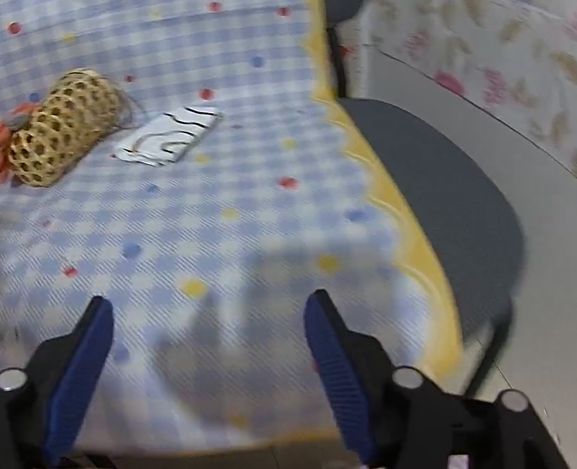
I want to know how far the spot at (x=352, y=270) is from the camera. Answer in a sentence.
The spot at (x=352, y=270) sits about 26.0 cm away.
I want to know how far the spot at (x=511, y=301) is from the camera. Answer in a sentence.
The spot at (x=511, y=301) sits about 25.7 cm away.
I want to know how far the spot at (x=211, y=160) is from the camera. Answer in a sentence.
The spot at (x=211, y=160) sits about 37.7 cm away.
I want to know how far the spot at (x=45, y=396) is from the camera. Answer in a sentence.
The spot at (x=45, y=396) sits about 6.3 cm away.
I want to know how far the spot at (x=418, y=104) is from the camera. Answer in a sentence.
The spot at (x=418, y=104) sits about 69.6 cm away.
I want to know how far the spot at (x=59, y=242) is from the camera. Answer in a sentence.
The spot at (x=59, y=242) sits about 27.5 cm away.
Give the depth of the spot at (x=198, y=342) relative to the camera. Tell me briefly.
22.5 cm from the camera.
